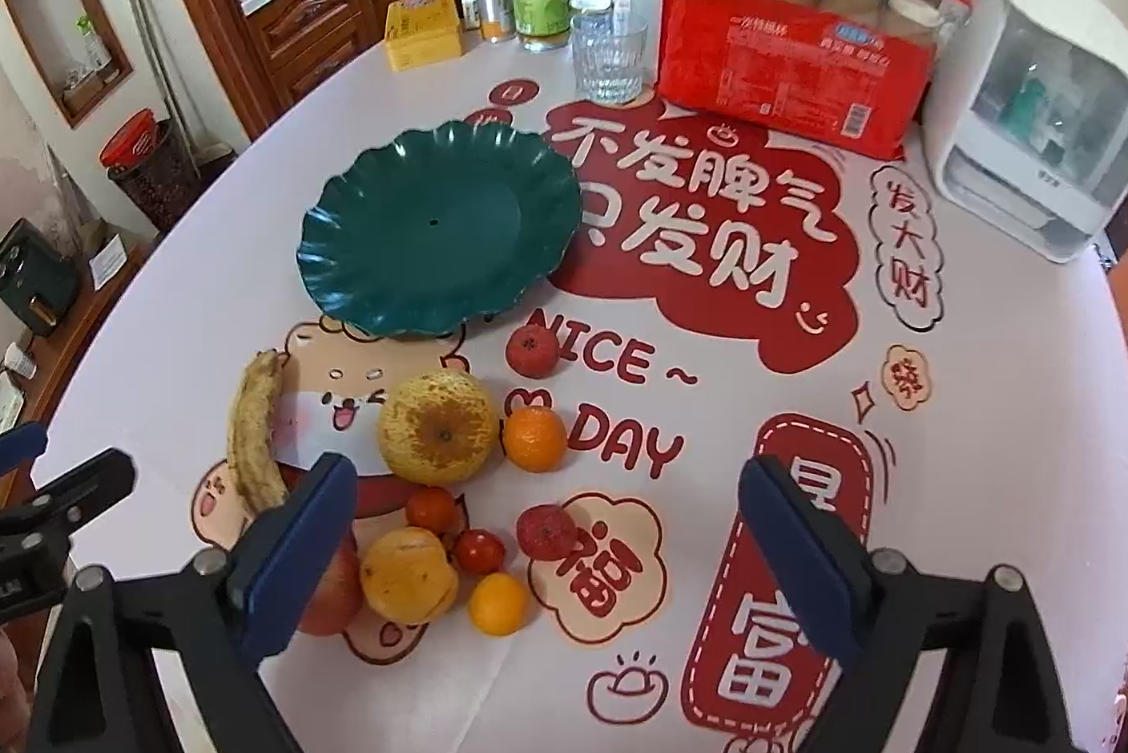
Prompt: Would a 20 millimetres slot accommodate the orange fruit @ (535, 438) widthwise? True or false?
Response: False

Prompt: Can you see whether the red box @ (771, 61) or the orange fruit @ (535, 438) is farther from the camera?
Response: The red box

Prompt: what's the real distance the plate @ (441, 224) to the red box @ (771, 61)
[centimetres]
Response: 35.0 centimetres

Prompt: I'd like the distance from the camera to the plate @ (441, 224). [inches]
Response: 15.8 inches

